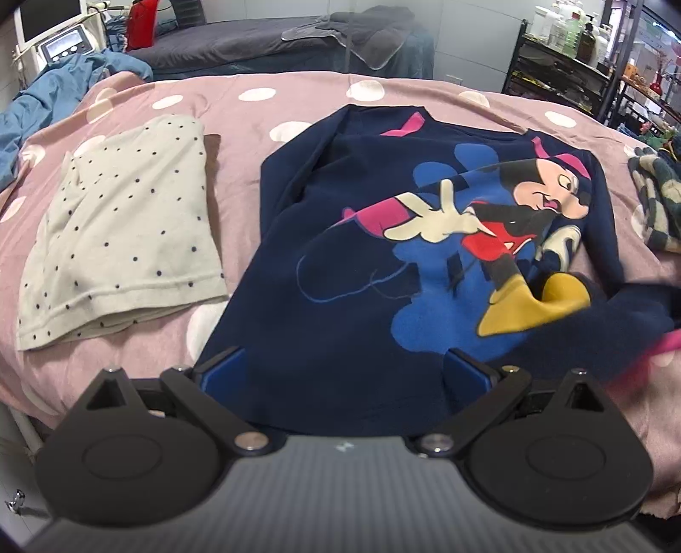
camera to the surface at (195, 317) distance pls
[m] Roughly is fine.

Approximately 0.22m.

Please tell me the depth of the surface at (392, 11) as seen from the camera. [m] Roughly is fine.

I'd say 0.95m.

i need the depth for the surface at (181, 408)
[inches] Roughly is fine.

Maybe 3in.

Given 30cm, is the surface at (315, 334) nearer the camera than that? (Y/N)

Y.

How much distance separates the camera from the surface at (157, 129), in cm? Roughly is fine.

Approximately 28cm.

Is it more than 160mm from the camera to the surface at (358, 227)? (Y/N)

Y.

